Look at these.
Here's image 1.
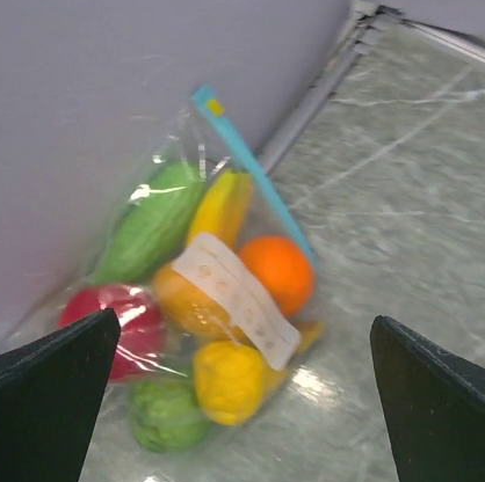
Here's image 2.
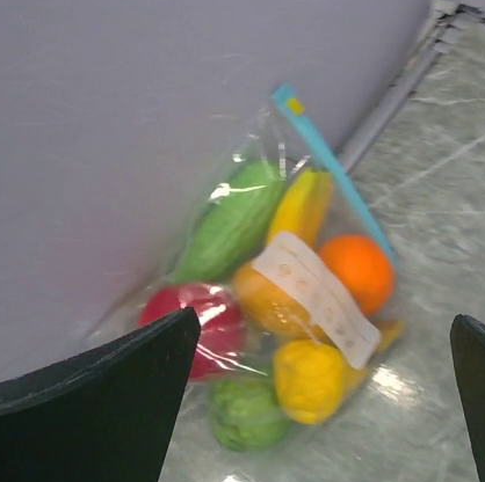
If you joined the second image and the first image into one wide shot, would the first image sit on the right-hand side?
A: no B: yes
B

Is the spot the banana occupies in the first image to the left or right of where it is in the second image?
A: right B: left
B

